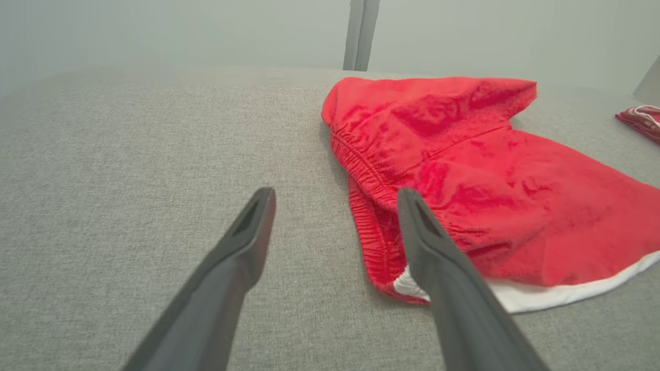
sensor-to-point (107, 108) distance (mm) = 316
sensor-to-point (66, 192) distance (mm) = 221
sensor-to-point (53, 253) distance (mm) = 185
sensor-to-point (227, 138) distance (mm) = 285
